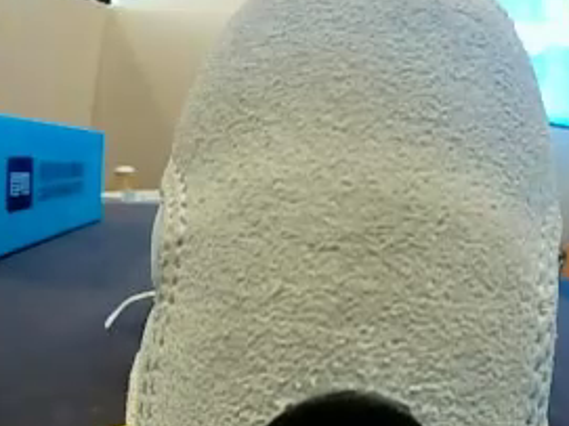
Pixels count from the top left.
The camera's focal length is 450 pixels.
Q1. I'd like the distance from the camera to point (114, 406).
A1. 16.0 centimetres

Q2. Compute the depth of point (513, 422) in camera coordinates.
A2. 4.8 centimetres

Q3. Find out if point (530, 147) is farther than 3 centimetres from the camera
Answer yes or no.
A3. yes

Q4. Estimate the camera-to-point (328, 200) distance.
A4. 5.3 centimetres

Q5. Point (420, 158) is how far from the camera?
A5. 5.3 centimetres

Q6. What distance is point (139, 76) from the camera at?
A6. 244.3 centimetres

